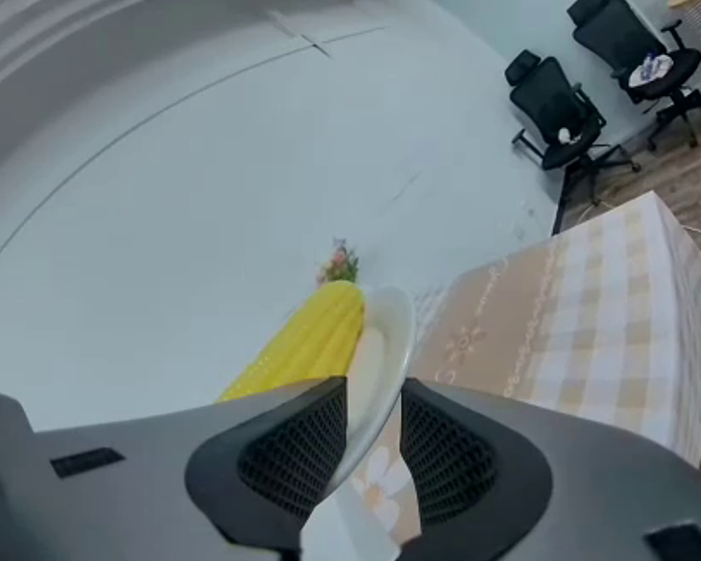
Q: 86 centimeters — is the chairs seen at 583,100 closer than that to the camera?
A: No.
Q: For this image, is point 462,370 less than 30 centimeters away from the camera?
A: No.
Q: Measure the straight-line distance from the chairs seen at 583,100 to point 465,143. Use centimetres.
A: 103.4 centimeters.
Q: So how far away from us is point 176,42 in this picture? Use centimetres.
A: 103.7 centimeters.
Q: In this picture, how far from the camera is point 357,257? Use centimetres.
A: 105.9 centimeters.
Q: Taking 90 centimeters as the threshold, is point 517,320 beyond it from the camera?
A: No.
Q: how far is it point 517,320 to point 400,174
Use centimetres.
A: 102.0 centimeters.
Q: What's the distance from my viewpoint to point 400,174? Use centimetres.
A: 121.5 centimeters.
